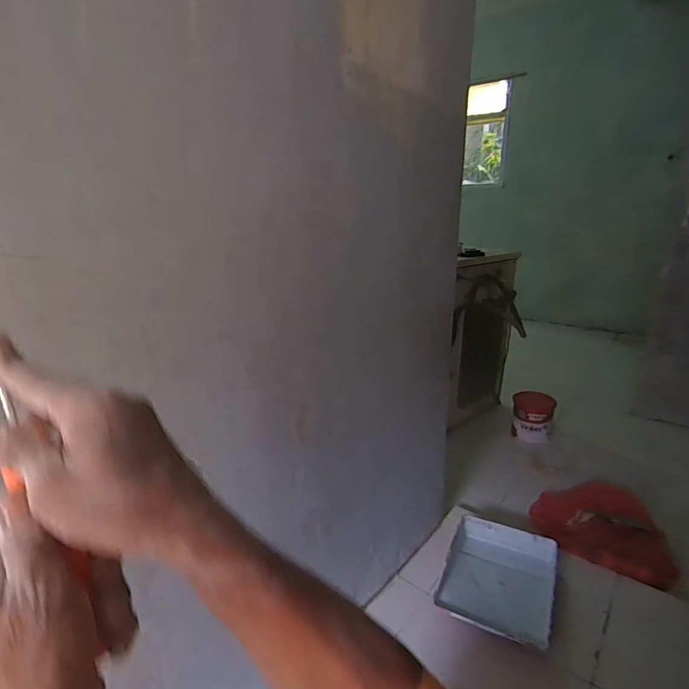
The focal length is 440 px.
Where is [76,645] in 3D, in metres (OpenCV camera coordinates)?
(-0.134, 0.150, 0.221)

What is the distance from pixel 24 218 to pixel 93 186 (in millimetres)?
79

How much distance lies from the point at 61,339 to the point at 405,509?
1024 mm

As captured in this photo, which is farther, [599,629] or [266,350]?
[599,629]

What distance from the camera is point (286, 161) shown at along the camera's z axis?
27.09 inches

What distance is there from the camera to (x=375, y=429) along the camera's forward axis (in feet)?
3.534

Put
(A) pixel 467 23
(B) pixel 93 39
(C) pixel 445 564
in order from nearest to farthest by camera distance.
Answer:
(B) pixel 93 39
(A) pixel 467 23
(C) pixel 445 564

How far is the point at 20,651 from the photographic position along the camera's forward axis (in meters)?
0.205

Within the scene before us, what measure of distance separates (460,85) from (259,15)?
2.166ft

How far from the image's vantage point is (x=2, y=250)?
1.412 ft

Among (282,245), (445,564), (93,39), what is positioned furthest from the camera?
(445,564)

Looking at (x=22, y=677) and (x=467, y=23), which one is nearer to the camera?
(x=22, y=677)

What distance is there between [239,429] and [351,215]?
44.9 centimetres

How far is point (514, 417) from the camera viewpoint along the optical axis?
7.276 feet

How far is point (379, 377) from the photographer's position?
1.058 meters

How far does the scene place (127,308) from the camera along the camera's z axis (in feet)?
1.779

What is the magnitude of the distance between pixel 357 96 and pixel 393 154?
0.155m

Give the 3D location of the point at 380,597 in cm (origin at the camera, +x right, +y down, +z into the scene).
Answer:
(9.9, 70.1, 122.7)

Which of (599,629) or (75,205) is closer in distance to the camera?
(75,205)

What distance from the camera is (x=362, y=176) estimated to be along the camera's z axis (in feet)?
2.759

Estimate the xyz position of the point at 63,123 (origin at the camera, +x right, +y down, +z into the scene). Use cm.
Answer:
(-28.5, -22.3, 44.8)

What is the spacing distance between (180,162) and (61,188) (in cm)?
14.7

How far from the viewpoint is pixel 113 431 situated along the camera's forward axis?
24.3 cm
